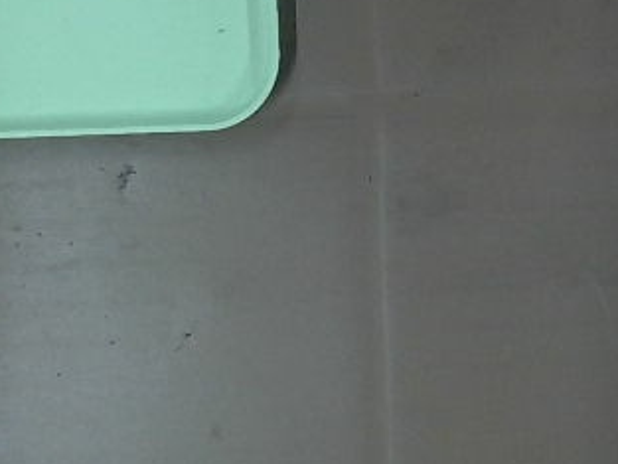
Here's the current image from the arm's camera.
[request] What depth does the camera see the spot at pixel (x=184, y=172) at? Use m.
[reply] 0.444
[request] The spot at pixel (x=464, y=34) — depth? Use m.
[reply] 0.428
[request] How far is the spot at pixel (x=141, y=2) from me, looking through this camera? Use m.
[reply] 0.430
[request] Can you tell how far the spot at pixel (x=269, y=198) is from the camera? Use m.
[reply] 0.445
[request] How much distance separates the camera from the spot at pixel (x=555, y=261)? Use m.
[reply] 0.446
